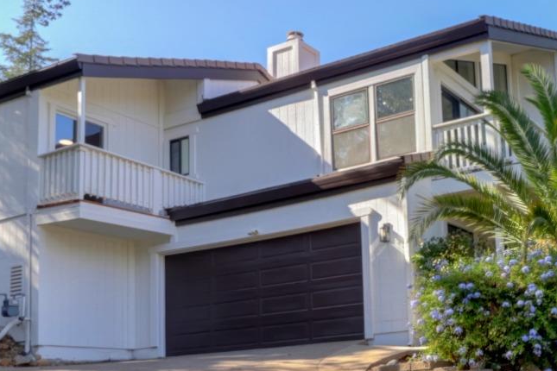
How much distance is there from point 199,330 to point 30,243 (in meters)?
3.61

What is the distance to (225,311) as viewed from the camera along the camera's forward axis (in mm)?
15329

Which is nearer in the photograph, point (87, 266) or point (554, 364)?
point (554, 364)

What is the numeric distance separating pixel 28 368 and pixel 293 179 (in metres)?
5.92

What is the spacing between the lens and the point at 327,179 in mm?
14336

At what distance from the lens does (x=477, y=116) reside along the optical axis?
44.5 ft

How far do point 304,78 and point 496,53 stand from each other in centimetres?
377

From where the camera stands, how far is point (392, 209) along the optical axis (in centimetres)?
1360

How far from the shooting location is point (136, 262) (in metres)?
16.4

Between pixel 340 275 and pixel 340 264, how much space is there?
8.0 inches

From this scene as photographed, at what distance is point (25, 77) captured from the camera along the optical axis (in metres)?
15.3

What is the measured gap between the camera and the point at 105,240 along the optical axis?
1594 centimetres

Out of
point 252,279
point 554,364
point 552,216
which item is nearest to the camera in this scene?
point 554,364

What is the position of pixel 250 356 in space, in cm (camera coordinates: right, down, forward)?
(-46, 277, 1281)

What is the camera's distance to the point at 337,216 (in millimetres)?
14233

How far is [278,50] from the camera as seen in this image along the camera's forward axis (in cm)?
1790

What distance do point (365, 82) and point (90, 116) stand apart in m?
5.47

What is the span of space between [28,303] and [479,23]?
9.28 metres

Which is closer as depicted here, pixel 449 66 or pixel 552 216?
pixel 552 216

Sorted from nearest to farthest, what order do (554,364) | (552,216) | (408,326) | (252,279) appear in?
(554,364) < (552,216) < (408,326) < (252,279)

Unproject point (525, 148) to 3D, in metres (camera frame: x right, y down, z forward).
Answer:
(3.24, -0.47, 10.51)

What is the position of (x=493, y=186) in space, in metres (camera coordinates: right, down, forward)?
(3.10, 0.03, 11.55)
